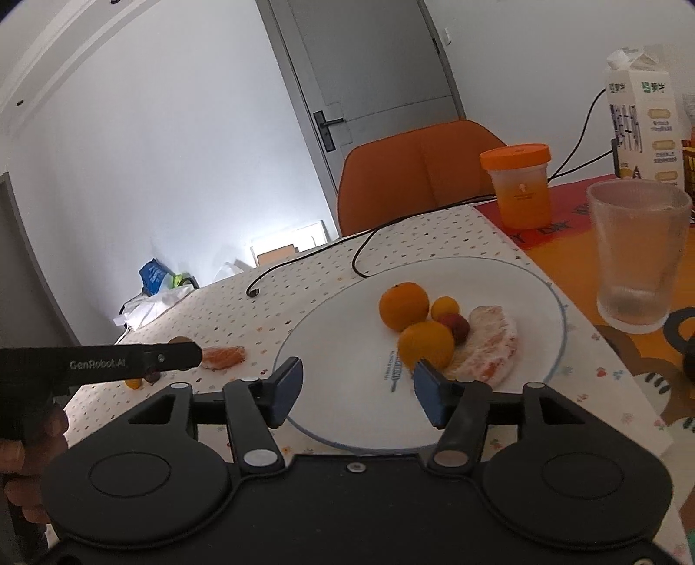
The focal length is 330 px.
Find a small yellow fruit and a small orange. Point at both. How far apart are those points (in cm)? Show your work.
Small yellow fruit: pixel (445, 304), depth ≈ 25.8 cm
Small orange: pixel (404, 304), depth ≈ 26.6 cm
Difference across the image ≈ 3.3 cm
Depth difference = 26.6 − 25.8 = 0.8 cm
Total distance = √(difference across the image² + depth difference²) = √(3.3² + 0.8²) = 3.4 cm
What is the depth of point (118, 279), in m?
1.960
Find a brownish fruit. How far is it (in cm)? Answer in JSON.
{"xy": [459, 326], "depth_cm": 23.3}
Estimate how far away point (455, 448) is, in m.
0.060
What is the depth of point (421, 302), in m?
0.266
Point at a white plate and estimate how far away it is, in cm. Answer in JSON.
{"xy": [355, 403], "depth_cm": 21.9}
